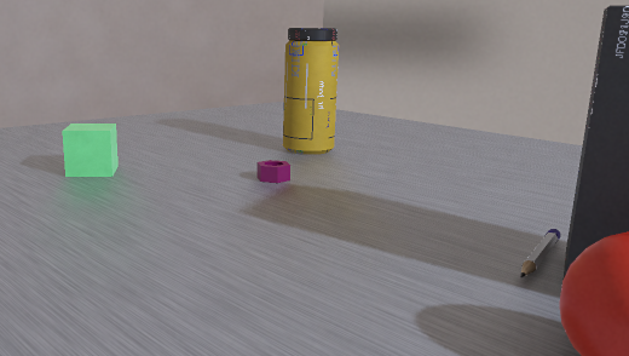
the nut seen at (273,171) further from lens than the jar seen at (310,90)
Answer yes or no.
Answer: no
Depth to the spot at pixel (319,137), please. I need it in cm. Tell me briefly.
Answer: Close to 83.1 centimetres.
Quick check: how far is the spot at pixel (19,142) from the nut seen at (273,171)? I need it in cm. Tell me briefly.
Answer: roughly 40.0 centimetres
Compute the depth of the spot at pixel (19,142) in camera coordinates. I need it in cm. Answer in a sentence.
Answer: It's about 86.1 centimetres away.
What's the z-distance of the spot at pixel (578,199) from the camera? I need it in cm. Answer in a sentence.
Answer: It's roughly 40.8 centimetres from the lens.
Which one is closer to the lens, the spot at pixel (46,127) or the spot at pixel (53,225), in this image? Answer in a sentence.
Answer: That would be the spot at pixel (53,225).
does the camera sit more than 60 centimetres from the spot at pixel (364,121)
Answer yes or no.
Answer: yes
